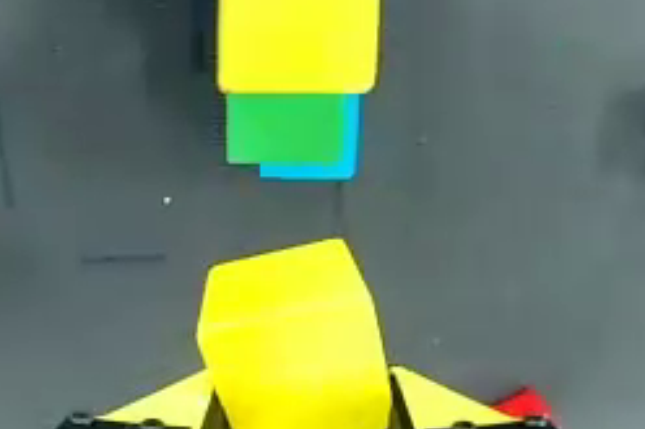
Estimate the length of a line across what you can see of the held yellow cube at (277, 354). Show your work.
True size: about 3.1 cm
Edges: (205, 373), (379, 329)
Size in pixels = sqrt((379 - 205)^2 + (373 - 329)^2) = 179 px
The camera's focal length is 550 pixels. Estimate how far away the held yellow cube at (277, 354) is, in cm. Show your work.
Depth = focal length * true size / size in pixels = 550 * 3.1 / 179 = 9.5 cm
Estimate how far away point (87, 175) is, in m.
0.196
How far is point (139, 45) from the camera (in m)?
0.185
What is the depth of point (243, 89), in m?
0.105
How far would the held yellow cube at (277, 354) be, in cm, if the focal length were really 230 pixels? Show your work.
Depth = focal length * true size / size in pixels = 230 * 3.1 / 179 = 4.0 cm
